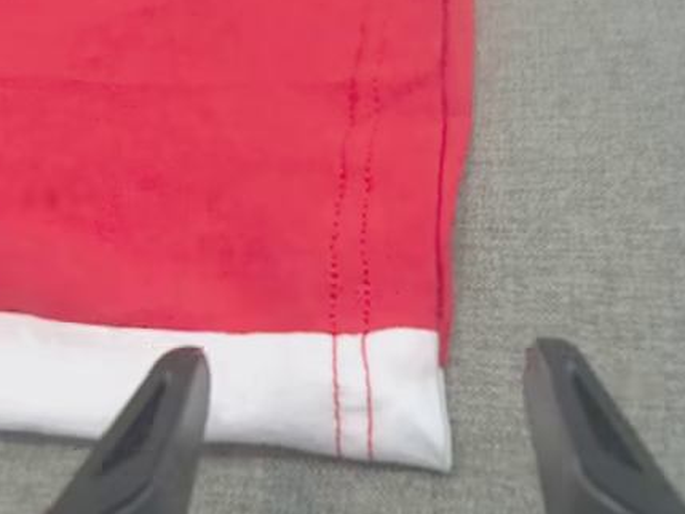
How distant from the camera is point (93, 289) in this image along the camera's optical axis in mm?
149

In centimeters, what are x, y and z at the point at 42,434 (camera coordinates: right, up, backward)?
(-5.4, -3.2, -14.0)

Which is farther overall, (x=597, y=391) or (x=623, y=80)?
(x=623, y=80)

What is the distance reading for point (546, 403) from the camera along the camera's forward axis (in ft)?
0.32

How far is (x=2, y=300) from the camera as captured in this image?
0.15 meters

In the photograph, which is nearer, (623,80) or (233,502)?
(233,502)

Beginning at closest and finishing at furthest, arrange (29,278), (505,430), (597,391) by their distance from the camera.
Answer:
(597,391), (505,430), (29,278)

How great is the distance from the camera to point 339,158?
153 mm

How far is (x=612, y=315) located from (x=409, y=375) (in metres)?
0.04

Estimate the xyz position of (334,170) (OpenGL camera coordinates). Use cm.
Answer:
(-0.2, 1.7, -15.2)

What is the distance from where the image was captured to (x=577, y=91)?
155mm

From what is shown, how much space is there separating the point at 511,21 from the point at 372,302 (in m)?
0.07

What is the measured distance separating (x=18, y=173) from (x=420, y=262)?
90 millimetres

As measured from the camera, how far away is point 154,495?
0.08m

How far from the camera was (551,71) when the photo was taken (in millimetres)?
159

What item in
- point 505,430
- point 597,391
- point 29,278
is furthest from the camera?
point 29,278

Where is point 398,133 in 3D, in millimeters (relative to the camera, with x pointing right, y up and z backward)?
(11, 24, -154)

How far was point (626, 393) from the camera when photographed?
0.393 ft

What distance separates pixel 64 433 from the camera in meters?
0.14

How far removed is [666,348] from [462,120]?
2.34 inches

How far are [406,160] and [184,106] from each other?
2.06 inches

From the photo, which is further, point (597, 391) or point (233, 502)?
point (233, 502)

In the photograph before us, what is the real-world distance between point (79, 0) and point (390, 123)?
0.303ft
